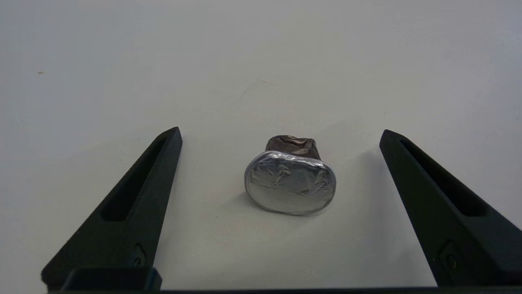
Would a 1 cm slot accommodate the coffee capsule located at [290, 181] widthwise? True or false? False
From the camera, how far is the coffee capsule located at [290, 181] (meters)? 0.102
